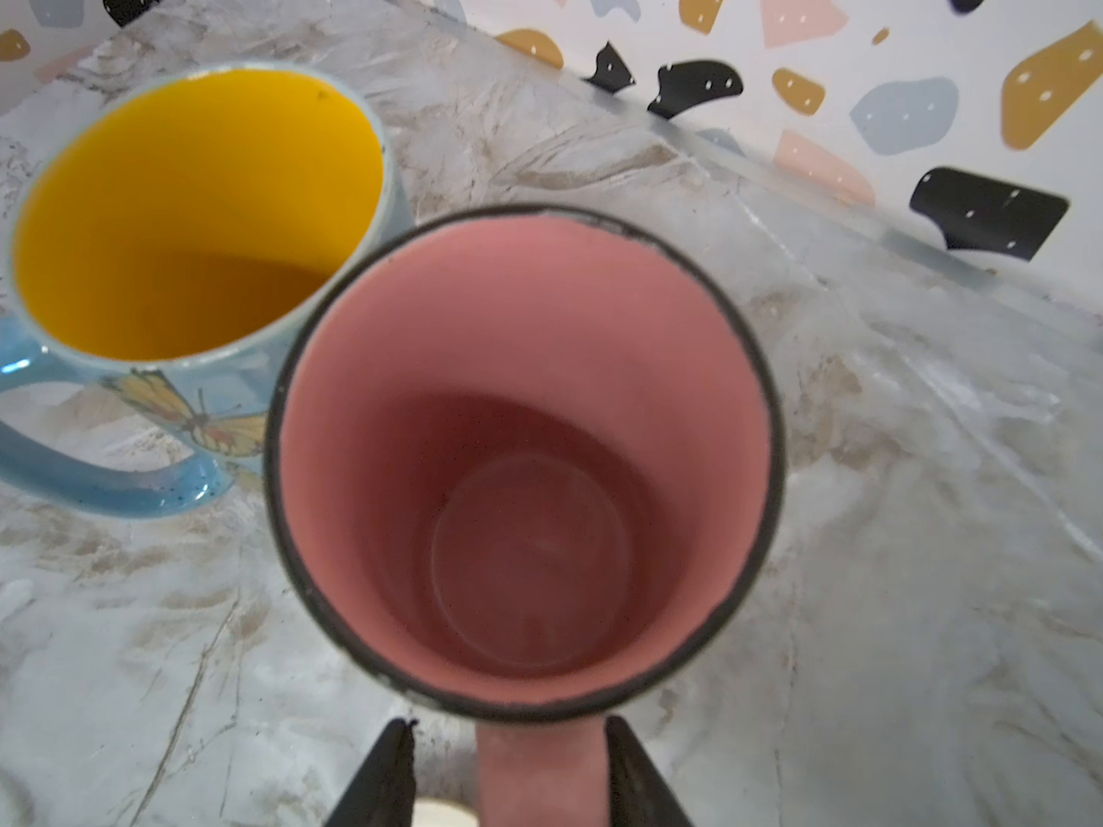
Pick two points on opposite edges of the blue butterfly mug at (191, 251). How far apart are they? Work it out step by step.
True size ≈ 13.4 cm
Edge pixels: (42, 496), (304, 67)
Size in pixels = √((304 − 42)² + (496 − 67)²) = 503 px
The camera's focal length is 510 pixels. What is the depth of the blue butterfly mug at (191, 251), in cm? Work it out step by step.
Depth = focal length × true size ÷ size in pixels = 510 × 13.4 ÷ 503 = 13.6 cm
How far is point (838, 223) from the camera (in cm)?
25.7
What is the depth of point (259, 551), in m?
0.204
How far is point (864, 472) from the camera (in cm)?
20.0
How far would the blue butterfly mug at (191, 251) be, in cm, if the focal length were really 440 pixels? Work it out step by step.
Depth = focal length × true size ÷ size in pixels = 440 × 13.4 ÷ 503 = 11.7 cm
